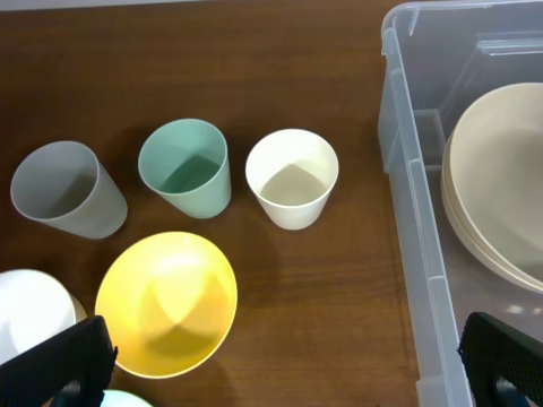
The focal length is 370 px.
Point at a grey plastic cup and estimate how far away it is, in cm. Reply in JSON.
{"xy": [67, 197], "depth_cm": 36.0}
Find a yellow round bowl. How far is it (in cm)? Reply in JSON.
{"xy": [167, 292], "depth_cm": 35.0}
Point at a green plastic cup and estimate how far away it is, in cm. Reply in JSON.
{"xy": [182, 156], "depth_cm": 36.8}
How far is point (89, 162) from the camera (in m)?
0.335
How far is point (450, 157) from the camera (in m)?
0.299
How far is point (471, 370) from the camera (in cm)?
9.2
